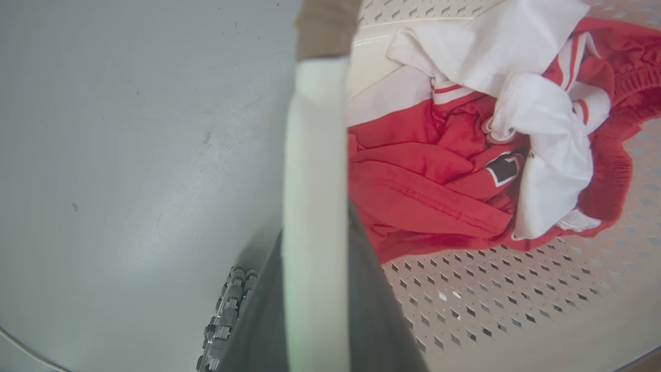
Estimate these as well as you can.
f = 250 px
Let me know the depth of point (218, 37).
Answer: It's about 379 mm away.
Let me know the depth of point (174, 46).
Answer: It's about 373 mm away.
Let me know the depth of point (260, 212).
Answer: It's about 468 mm away.
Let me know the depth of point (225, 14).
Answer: It's about 373 mm away.
